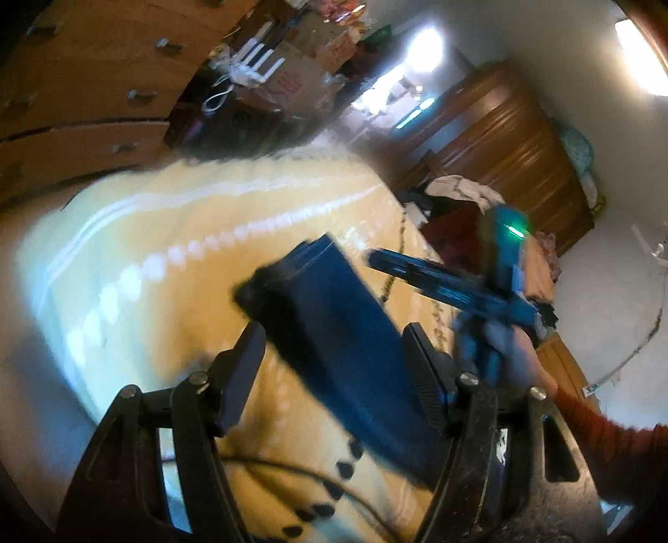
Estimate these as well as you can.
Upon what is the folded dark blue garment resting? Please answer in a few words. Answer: On a yellow patterned bedspread
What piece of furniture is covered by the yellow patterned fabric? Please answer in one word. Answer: Bed
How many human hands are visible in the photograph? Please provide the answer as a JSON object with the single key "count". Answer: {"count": 1}
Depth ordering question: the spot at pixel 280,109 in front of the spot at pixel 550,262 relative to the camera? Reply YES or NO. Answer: YES
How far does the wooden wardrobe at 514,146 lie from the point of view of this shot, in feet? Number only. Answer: 5.5
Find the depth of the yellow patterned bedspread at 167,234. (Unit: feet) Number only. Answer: 0.5
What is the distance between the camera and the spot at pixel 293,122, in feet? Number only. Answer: 4.6
